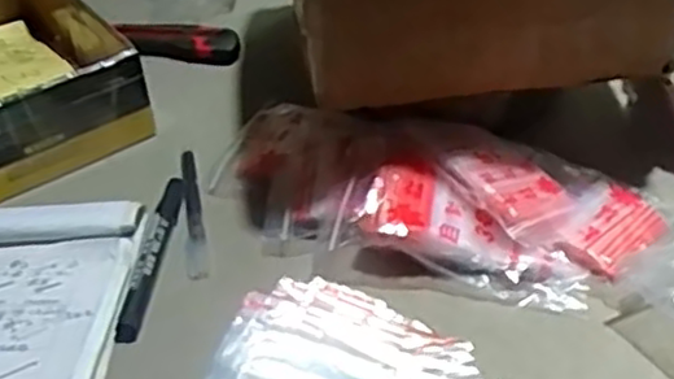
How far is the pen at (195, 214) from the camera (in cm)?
59.3
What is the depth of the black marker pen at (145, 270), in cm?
55.5
